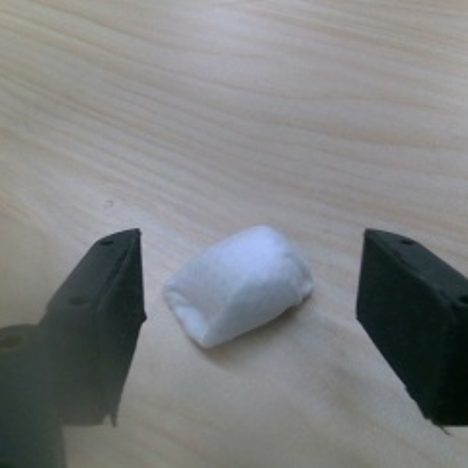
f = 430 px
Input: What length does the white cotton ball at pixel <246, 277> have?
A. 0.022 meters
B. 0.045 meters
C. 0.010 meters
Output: B.
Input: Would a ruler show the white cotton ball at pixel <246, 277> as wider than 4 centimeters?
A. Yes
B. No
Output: B.
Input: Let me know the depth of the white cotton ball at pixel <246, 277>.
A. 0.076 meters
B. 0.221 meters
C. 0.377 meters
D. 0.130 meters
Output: D.
